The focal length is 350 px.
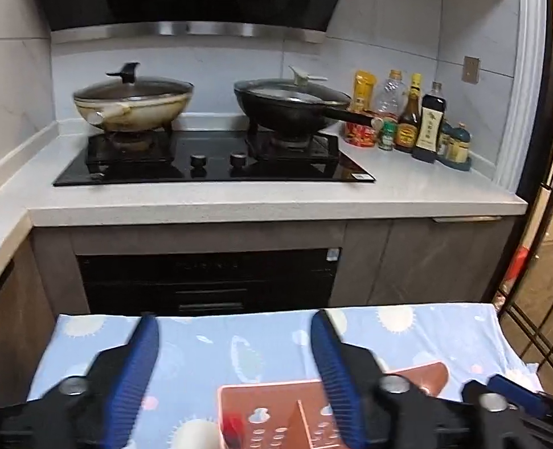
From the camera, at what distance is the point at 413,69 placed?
1223mm

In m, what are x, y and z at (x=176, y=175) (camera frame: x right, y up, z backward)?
(-0.220, 0.109, -0.751)

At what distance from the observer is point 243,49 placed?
105.3 centimetres

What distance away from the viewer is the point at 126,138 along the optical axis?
83.6 cm

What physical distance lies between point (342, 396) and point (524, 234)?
1.19 m

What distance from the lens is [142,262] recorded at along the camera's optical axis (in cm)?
69.5

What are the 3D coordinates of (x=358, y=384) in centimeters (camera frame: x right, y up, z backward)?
(2.3, -4.3, -8.6)

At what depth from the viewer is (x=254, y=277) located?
2.569 ft

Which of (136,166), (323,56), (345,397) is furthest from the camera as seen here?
(323,56)

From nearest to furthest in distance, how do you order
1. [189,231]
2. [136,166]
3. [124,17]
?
[189,231], [136,166], [124,17]

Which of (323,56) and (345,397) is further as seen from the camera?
(323,56)

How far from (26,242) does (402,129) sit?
1.14 meters

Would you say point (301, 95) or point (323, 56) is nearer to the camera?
point (301, 95)

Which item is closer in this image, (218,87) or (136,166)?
(136,166)

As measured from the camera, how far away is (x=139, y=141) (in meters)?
0.84

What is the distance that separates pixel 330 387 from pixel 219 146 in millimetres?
905

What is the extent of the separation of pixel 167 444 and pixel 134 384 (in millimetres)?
276

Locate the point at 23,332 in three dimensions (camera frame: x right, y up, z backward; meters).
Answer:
(-0.478, -0.211, -0.519)

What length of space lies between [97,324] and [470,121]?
1281mm

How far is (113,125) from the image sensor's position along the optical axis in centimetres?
73.4

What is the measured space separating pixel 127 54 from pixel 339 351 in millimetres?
1152

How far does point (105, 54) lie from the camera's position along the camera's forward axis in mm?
940

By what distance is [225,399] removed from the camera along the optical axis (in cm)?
21.9
